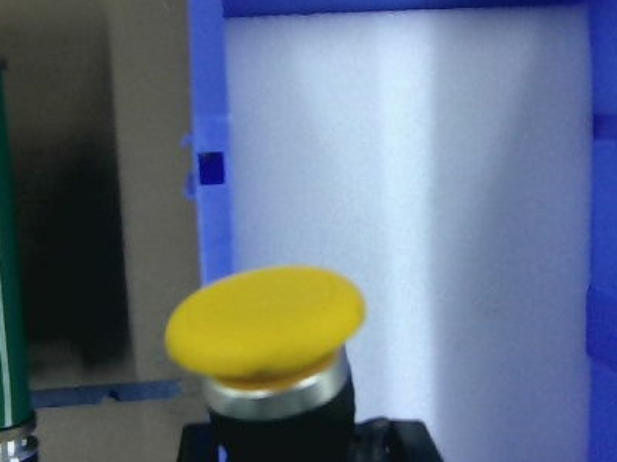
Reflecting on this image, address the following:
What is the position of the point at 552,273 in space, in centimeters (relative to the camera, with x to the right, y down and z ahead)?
(11.7, 2.0, 36.1)

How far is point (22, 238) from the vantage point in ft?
1.17

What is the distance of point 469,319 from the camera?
1.177 feet

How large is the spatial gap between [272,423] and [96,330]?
251 mm

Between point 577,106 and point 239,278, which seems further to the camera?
point 577,106

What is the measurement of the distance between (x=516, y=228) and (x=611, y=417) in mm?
100

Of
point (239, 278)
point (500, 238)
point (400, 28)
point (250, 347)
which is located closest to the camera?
point (250, 347)

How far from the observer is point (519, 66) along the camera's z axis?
34.3cm

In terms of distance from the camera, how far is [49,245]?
1.173ft

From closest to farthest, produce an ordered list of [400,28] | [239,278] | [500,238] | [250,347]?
1. [250,347]
2. [239,278]
3. [400,28]
4. [500,238]

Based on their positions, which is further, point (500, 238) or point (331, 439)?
point (500, 238)

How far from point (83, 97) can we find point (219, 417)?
0.25 meters

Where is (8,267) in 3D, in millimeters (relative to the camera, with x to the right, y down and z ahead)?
(-124, 15, 293)

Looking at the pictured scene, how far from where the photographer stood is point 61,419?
0.37m

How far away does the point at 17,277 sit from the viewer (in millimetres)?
299

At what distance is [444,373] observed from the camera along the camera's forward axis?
361 millimetres

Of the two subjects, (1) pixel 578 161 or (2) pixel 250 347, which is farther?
(1) pixel 578 161

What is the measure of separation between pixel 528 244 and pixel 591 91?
0.08 metres

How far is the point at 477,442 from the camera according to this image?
36.9 centimetres

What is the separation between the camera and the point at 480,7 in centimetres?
33.7

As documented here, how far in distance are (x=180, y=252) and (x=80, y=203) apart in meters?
0.06

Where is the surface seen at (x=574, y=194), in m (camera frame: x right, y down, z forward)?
(0.125, -0.018, 0.356)

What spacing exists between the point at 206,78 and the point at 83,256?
0.542ft
